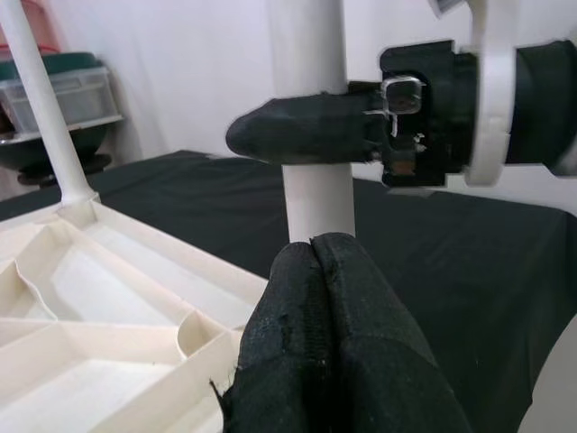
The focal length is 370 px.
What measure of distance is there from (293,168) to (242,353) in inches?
5.04

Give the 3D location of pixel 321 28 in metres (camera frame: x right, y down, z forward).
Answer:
(0.011, -0.080, 0.150)

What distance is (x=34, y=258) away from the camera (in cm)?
37.5

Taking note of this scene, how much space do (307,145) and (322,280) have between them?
0.321 ft

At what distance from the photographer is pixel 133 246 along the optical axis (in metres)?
0.400

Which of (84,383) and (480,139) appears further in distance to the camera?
(84,383)

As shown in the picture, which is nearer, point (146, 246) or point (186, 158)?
point (146, 246)

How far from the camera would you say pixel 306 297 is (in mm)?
67

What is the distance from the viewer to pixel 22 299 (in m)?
0.321

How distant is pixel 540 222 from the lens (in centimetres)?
40.5

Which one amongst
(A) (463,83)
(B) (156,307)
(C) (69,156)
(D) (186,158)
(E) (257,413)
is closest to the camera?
(E) (257,413)

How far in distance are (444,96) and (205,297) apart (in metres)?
0.225

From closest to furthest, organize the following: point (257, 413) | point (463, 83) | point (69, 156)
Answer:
point (257, 413) → point (463, 83) → point (69, 156)

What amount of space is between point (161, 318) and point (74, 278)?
0.131m

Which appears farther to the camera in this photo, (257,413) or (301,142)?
(301,142)

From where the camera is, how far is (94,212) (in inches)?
20.09

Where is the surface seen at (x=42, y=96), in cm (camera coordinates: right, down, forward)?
(-33.5, -17.3, 49.5)

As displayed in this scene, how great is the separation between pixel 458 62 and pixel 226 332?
17.5 centimetres

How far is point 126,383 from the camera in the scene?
0.232m

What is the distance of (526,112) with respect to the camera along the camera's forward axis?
13.4 centimetres

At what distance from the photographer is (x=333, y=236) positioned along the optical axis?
0.286 feet

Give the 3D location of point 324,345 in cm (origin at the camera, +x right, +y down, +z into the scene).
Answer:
(0.5, 1.9, 6.0)
